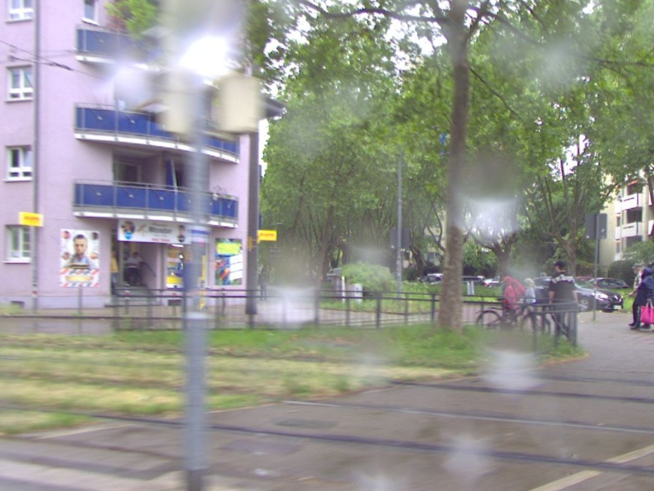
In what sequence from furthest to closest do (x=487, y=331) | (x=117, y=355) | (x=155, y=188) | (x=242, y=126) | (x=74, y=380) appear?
(x=155, y=188) > (x=487, y=331) > (x=117, y=355) > (x=74, y=380) > (x=242, y=126)

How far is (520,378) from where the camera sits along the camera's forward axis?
900 centimetres

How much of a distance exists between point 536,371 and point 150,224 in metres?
18.6

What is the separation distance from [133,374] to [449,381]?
14.6ft

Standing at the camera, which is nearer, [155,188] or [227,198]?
[155,188]

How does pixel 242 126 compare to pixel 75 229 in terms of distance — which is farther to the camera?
pixel 75 229

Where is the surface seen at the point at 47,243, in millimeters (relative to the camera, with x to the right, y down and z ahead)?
(-9870, -38, 22925)

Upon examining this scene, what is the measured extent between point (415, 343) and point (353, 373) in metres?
3.10

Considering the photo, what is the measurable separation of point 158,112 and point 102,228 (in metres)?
21.0

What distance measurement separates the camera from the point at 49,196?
23.0 metres

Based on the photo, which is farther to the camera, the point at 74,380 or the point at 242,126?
the point at 74,380

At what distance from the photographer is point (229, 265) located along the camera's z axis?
91.1 ft

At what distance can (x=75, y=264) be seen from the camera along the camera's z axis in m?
23.5

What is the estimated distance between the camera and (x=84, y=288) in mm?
23711

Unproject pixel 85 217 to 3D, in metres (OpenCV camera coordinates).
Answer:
(-8.87, -0.99, 23.81)

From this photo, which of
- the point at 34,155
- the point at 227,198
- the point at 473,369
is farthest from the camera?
the point at 227,198

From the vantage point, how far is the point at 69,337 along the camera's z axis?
13.6 m

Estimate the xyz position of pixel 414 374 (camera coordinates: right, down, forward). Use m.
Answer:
(1.28, 1.81, 9.10)

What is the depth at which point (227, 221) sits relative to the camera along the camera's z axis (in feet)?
89.4

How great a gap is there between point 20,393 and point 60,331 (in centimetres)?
645

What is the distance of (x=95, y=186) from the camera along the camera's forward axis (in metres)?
23.7

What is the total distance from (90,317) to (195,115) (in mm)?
16959

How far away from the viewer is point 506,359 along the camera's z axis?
10340 mm
